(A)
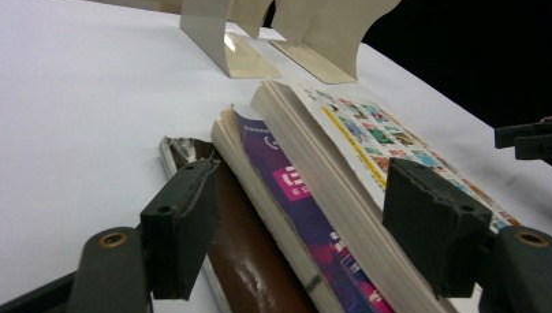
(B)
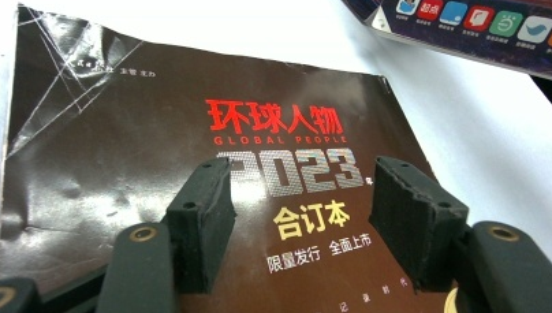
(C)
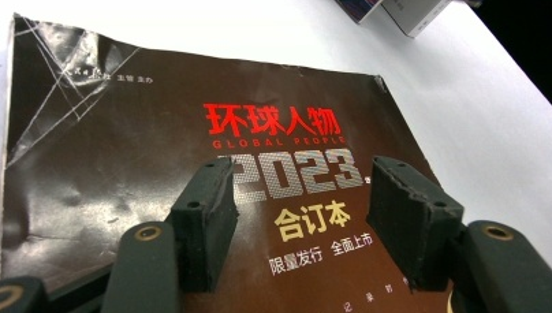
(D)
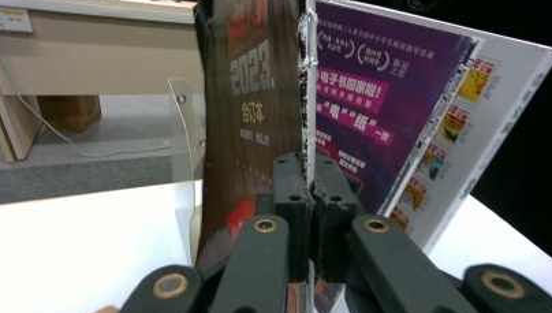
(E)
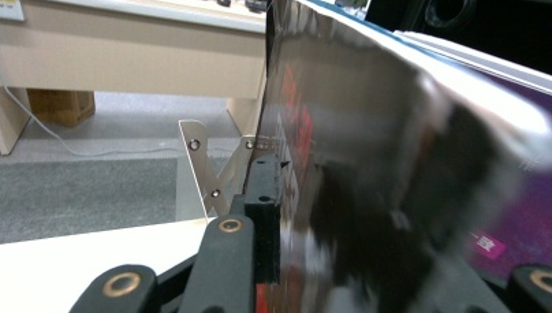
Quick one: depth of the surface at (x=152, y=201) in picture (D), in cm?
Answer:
The surface at (x=152, y=201) in picture (D) sits about 39.0cm away.
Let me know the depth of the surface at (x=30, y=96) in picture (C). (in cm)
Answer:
Around 9.9cm.
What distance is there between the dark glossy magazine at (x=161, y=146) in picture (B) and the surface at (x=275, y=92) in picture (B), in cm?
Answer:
About 7.0cm apart.
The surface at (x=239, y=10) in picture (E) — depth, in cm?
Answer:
Looks like 140.7cm.
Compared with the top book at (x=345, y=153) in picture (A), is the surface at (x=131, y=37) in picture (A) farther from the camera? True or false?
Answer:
true
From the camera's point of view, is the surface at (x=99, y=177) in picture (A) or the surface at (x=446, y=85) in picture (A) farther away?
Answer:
The surface at (x=446, y=85) in picture (A) is further.
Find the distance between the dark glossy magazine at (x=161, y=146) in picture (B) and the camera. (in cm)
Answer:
The dark glossy magazine at (x=161, y=146) in picture (B) sits about 11.7cm away.
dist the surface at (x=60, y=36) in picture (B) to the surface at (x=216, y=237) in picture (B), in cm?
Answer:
About 9.7cm.
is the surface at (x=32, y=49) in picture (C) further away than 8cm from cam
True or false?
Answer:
true
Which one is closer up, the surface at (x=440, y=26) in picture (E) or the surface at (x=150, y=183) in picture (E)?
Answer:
The surface at (x=440, y=26) in picture (E) is the nearer one.
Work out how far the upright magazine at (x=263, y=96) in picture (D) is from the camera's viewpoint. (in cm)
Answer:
14.1cm.
